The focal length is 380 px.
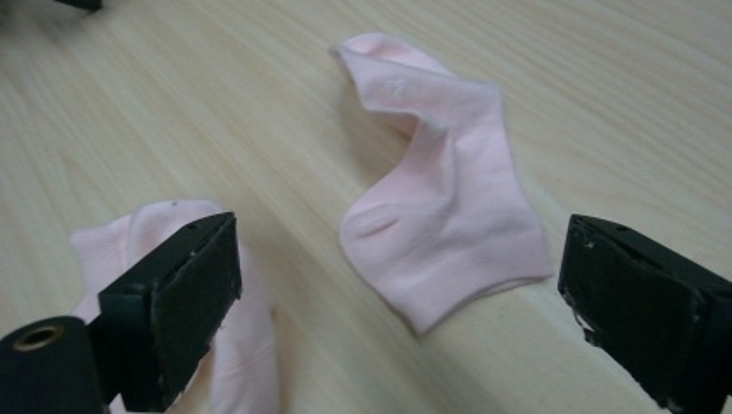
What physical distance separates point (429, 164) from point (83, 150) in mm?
192

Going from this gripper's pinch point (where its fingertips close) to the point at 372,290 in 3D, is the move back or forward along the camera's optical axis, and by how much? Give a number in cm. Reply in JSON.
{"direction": "forward", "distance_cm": 5.9}

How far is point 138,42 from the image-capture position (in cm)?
24.0

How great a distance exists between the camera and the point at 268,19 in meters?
0.24

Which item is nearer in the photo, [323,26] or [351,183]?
[351,183]

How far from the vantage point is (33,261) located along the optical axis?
0.612 ft

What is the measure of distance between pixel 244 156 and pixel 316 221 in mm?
57

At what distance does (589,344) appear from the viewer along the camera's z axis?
0.16 meters

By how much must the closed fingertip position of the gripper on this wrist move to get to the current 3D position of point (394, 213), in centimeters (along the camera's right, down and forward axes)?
(0.4, -0.4, 5.8)

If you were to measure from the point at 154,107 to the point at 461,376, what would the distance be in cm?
21.7

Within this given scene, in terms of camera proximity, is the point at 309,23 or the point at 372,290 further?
the point at 309,23

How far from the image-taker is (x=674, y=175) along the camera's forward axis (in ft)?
0.60

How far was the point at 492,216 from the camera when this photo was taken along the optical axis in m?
0.18

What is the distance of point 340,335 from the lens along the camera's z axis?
0.540ft

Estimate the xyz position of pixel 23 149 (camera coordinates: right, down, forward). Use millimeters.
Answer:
(-196, -33, 213)

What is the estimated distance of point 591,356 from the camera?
0.510 feet

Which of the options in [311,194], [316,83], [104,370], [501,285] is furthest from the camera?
[316,83]

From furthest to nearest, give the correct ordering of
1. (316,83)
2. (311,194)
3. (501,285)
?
(316,83)
(311,194)
(501,285)

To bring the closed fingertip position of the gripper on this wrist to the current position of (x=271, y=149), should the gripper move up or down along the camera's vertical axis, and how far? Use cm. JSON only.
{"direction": "up", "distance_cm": 3.8}

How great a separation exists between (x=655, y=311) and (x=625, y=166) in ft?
0.49

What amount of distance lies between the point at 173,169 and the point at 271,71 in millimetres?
80

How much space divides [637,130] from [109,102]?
296mm

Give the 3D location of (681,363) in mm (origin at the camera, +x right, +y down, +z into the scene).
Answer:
(52, 26, 61)

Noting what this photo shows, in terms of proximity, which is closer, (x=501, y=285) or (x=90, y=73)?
(x=501, y=285)

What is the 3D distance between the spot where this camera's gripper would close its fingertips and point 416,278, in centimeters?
6.2

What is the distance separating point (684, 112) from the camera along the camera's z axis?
0.20 metres

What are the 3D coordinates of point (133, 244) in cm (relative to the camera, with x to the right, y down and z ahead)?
(-10.7, 1.7, 17.3)
